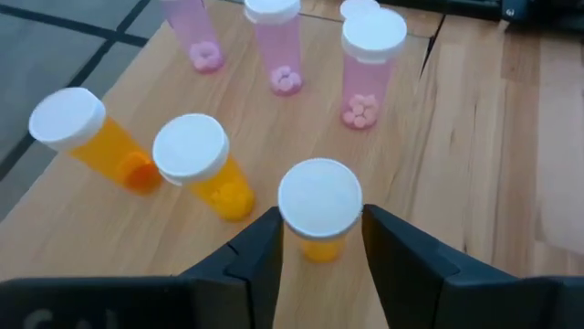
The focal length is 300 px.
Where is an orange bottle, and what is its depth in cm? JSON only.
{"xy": [197, 164], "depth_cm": 10.1}
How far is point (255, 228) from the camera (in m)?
0.084
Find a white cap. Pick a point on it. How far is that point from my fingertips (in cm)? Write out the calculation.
Where the fingertips would meet: pixel (322, 219), depth ≈ 11.0 cm
White cap: pixel (319, 190), depth ≈ 9.3 cm
Forward = object depth − fingertip depth = 9.3 − 11.0 = -1.7 cm
Right of the fingertips ≈ -0.2 cm
Down from the fingertips ≈ -1.2 cm
Distance = √(forward² + right² + down²) = √((-1.7)² + (-0.2)² + (-1.2)²) = 2.1 cm
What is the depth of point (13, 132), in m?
1.425
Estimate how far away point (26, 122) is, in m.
1.448
